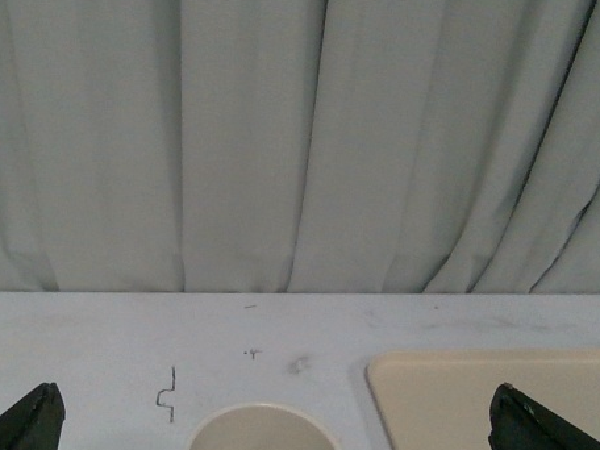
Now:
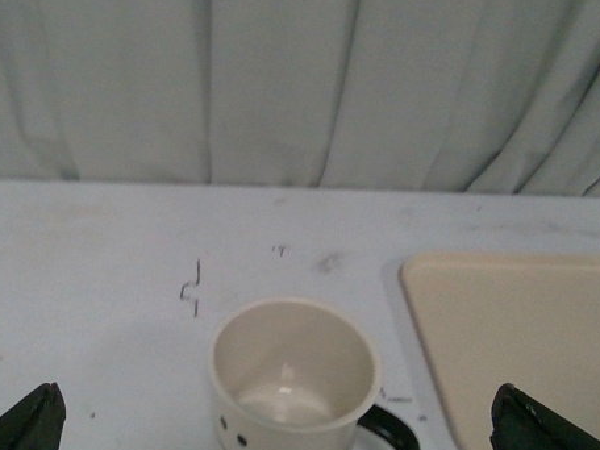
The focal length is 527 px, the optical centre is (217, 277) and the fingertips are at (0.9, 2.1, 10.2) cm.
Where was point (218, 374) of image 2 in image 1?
out of view
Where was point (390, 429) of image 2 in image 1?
out of view
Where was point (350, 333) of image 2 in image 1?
[318, 435]
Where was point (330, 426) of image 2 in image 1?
out of view
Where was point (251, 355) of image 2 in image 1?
out of view
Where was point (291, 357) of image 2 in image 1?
out of view
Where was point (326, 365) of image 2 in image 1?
out of view
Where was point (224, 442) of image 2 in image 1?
out of view
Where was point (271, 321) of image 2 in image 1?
[242, 426]
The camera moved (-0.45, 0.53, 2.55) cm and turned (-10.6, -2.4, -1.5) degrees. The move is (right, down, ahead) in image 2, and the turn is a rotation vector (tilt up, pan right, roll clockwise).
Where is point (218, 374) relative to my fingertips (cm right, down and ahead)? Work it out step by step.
Match in image 1: out of view, so can't triangulate
Depth by eye ≈ 29.9 cm
Right of the camera = (x - centre x) · depth / focal length = (218 - 217) · 29.9 / 527 = 0.1 cm
Down from the camera = (y - centre y) · depth / focal length = (374 - 277) · 29.9 / 527 = 5.5 cm
From the fingertips = (right, down, depth) - fingertips = (0.1, 5.5, 29.9) - (0.9, 2.1, 10.2) = (-0.8, 3.4, 19.7) cm
Is that point where the fingertips would close? no
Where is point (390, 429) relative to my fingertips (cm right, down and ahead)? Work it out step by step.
Match in image 1: out of view, so can't triangulate
Depth by eye ≈ 26.5 cm
Right of the camera = (x - centre x) · depth / focal length = (390 - 217) · 26.5 / 527 = 8.7 cm
Down from the camera = (y - centre y) · depth / focal length = (429 - 277) · 26.5 / 527 = 7.6 cm
From the fingertips = (right, down, depth) - fingertips = (8.7, 7.6, 26.5) - (0.9, 2.1, 10.2) = (7.8, 5.5, 16.3) cm
Is that point where the fingertips would close? no
